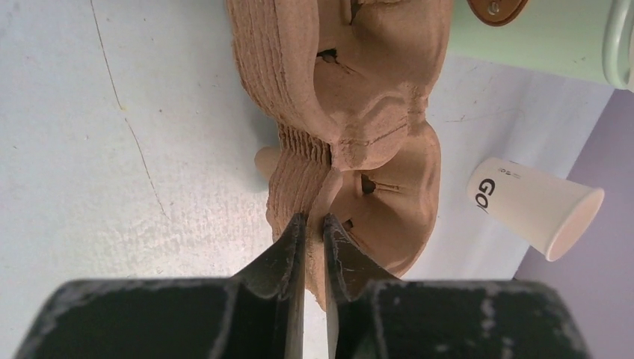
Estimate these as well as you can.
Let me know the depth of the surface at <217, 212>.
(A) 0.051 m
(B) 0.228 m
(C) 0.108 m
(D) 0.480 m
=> B
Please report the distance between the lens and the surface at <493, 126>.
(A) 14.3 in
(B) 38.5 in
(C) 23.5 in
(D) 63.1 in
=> A
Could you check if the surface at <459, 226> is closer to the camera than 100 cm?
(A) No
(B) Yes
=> B
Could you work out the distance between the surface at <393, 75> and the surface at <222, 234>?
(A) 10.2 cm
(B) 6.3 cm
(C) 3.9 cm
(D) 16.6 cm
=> D
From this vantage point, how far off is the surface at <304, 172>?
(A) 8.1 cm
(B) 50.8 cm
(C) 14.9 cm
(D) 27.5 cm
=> C
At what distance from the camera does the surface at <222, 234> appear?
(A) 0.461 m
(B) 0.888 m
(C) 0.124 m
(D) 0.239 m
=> D
